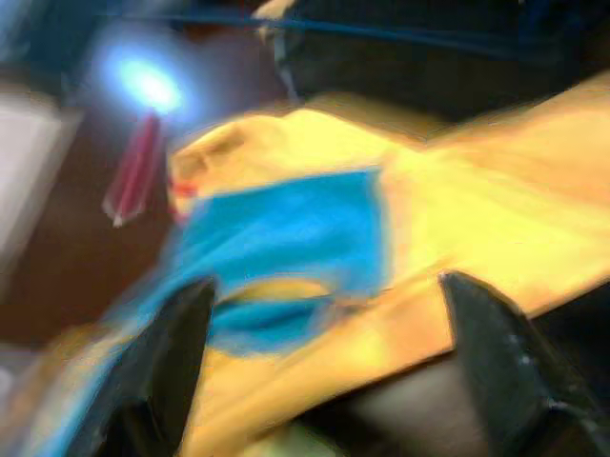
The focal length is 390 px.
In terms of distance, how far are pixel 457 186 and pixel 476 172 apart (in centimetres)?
1.1

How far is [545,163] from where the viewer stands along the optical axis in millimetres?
181

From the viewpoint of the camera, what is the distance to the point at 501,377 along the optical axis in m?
0.077

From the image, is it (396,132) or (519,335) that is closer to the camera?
(519,335)

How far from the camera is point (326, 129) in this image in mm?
260

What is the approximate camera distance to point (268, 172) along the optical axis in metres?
0.293

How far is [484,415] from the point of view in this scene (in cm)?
8.1

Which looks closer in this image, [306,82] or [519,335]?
[519,335]

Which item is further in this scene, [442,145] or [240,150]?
[240,150]

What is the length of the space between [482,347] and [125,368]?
7.5 cm

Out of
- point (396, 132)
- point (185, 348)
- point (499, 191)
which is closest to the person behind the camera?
point (185, 348)

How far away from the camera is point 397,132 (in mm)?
253

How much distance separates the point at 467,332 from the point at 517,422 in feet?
0.087

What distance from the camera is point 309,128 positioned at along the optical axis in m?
0.269

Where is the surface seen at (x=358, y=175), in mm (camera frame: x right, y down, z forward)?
(31, -31, 231)

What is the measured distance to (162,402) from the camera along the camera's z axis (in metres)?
0.073

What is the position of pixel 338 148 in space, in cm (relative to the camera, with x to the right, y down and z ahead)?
(2.1, -5.1, 24.8)

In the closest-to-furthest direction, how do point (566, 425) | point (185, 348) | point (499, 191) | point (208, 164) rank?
1. point (566, 425)
2. point (185, 348)
3. point (499, 191)
4. point (208, 164)

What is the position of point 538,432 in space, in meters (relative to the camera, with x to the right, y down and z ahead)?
(0.040, 0.036, 0.066)

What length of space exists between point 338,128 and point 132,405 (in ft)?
0.713

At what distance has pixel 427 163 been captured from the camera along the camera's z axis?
209 mm

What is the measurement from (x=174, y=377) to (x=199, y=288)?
26 mm
